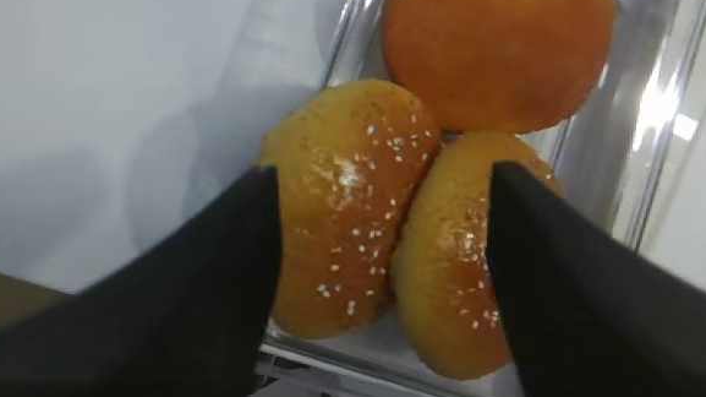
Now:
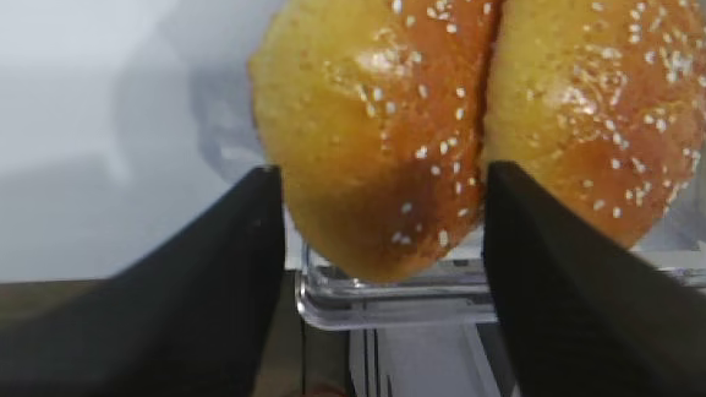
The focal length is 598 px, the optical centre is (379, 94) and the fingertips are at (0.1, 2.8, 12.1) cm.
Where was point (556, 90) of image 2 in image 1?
[454, 219]
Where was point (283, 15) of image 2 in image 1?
[297, 113]
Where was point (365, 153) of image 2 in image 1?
[321, 216]
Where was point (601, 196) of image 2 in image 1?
[466, 307]
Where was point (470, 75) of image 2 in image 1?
[402, 194]
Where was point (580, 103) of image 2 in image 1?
[467, 233]
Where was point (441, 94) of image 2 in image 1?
[380, 197]
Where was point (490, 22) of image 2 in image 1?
[423, 166]
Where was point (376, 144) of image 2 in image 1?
[330, 212]
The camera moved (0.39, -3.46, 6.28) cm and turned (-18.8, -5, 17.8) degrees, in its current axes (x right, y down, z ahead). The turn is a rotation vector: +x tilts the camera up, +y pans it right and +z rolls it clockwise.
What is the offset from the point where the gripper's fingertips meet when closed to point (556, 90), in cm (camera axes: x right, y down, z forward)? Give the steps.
Match in image 1: (454, 219)
Lens distortion: small
Without the rotation = (454, 219) rotated by (18.8, 5, -17.8) degrees = (511, -13)
Shift in y = -13 - 90 = -103 px
Pixels from centre = -13 - 94 = -107 px
Depth = (focal length · move down - pixels from centre · move ahead) / shift = (598 · (-3.46) - (-107) · 6.28) / (-103) = (-2069.08 - (-671.96)) / (-103) = -1397.12 / (-103) = 13.6 cm
Right of the camera = (x - centre x) · depth / focal length = (556 - 379) · 13.6 / 598 = 4.0 cm
Down from the camera = (y - centre y) · depth / focal length = (90 - 94) · 13.6 / 598 = -0.1 cm
Offset = (right, down, depth) - fingertips = (4.0, -0.1, 13.6) - (0.1, 2.8, 12.1) = (3.9, -2.9, 1.5) cm
Would closing now pinch that exact spot? no
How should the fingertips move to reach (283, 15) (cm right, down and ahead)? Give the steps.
Match in image 1: (297, 113)
Lens distortion: small
Without the rotation = (297, 113) rotated by (18.8, 5, -17.8) degrees = (326, -67)
Shift in y = -67 - 15 = -82 px
Pixels from centre = -67 - 94 = -161 px
Depth = (focal length · move down - pixels from centre · move ahead) / shift = (598 · (-3.46) - (-161) · 6.28) / (-82) = (-2069.08 - (-1011.08)) / (-82) = -1058 / (-82) = 12.9 cm
Right of the camera = (x - centre x) · depth / focal length = (283 - 379) · 12.9 / 598 = -2.1 cm
Down from the camera = (y - centre y) · depth / focal length = (15 - 94) · 12.9 / 598 = -1.7 cm
Offset = (right, down, depth) - fingertips = (-2.1, -1.7, 12.9) - (0.1, 2.8, 12.1) = (-2.2, -4.5, 0.8) cm
Would closing now pinch that exact spot? no
